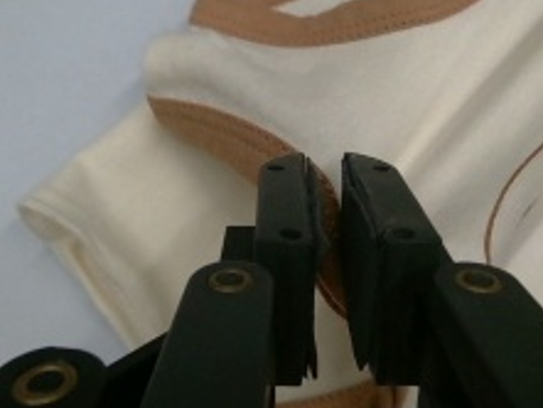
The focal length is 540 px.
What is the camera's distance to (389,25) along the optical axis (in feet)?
0.509

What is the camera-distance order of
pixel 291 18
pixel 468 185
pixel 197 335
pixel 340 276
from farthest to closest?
pixel 291 18 > pixel 468 185 > pixel 340 276 > pixel 197 335

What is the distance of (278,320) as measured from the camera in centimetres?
8.1

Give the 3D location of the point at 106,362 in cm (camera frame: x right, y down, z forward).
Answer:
(-3.8, 3.6, 12.4)

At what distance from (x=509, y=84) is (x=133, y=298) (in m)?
0.113

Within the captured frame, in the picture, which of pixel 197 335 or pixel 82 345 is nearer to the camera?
pixel 197 335

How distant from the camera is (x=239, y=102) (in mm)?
142

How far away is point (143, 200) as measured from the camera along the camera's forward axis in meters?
0.140

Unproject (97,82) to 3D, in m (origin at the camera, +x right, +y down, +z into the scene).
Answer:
(-0.051, -0.036, 0.158)

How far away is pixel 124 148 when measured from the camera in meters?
0.150

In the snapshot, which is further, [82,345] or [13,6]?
[13,6]

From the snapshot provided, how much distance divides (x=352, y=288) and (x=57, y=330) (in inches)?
3.19

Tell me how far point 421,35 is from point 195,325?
11.9 cm

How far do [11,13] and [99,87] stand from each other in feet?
0.132

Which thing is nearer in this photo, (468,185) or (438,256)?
(438,256)

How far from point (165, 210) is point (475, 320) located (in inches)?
3.59

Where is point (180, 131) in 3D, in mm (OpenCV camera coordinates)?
(-24, -19, 143)

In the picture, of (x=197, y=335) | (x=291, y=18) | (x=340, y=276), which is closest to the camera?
(x=197, y=335)

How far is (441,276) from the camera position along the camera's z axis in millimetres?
74

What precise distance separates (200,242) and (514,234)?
0.268ft

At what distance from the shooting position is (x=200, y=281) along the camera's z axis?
74mm

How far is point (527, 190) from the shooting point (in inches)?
5.55

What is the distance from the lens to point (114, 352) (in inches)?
4.89
